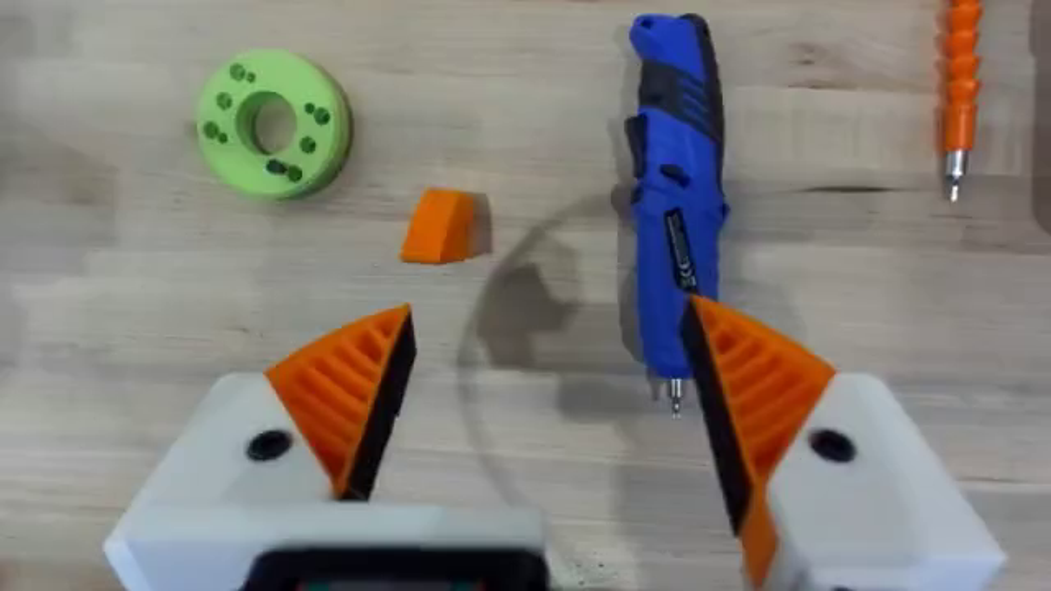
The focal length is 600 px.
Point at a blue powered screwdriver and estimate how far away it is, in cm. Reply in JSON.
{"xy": [674, 130], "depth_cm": 32.6}
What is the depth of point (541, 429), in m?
0.382
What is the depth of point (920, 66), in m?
0.352
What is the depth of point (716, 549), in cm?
38.1
